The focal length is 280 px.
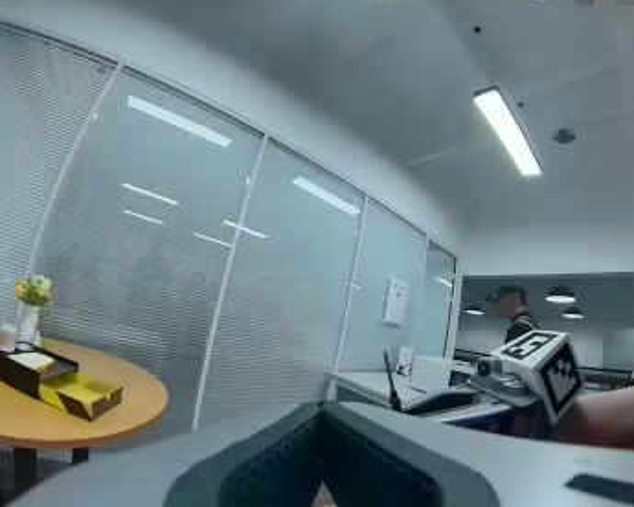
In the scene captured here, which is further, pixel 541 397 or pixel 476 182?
pixel 476 182

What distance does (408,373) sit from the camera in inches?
98.05

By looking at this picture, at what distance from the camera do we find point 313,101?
2294mm

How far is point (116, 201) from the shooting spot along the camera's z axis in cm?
137.1

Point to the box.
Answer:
[54, 377]

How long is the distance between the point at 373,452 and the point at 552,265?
4103mm

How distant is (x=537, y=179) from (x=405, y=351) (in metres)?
2.87

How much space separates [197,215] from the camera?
165.4 cm

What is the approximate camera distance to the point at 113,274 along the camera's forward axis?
4.391 feet

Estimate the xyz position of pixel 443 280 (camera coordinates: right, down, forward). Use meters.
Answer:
(1.669, 0.348, 3.460)

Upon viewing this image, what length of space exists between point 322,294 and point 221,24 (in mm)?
2346

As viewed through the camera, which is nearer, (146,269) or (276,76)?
(146,269)

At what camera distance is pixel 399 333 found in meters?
2.78

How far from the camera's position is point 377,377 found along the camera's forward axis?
2239 millimetres

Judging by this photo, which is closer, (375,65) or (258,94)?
(258,94)

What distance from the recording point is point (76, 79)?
1201 mm

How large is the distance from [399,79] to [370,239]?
158.4cm

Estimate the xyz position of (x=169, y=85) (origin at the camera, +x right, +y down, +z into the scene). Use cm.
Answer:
(-96.6, -112.1, 154.6)
